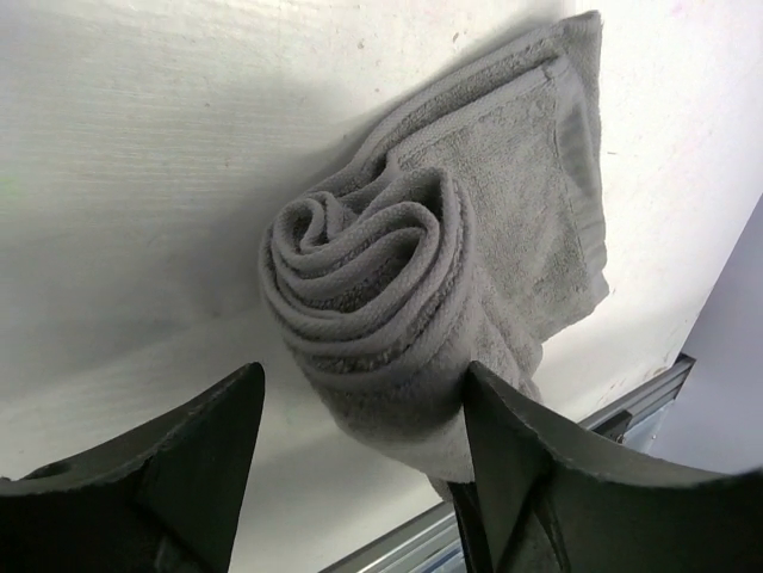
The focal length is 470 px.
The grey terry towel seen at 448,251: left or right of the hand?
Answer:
Right
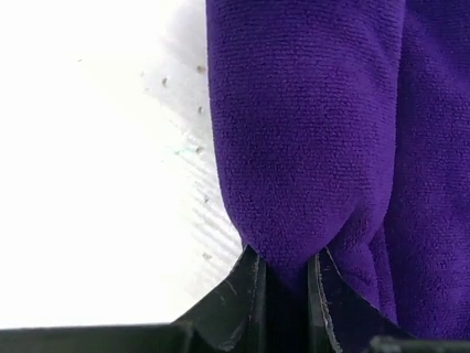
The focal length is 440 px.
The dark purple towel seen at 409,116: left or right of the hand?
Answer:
Right
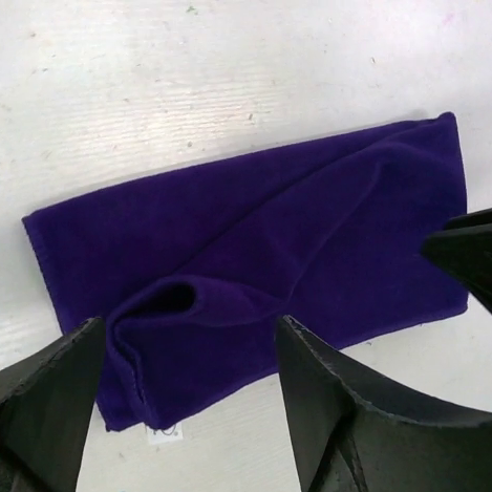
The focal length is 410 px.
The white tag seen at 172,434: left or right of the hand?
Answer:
Left
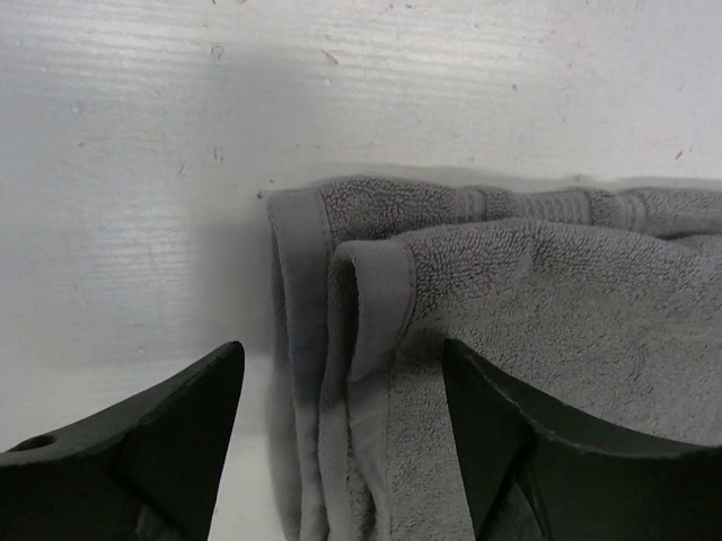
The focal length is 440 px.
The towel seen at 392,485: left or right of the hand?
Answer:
Right
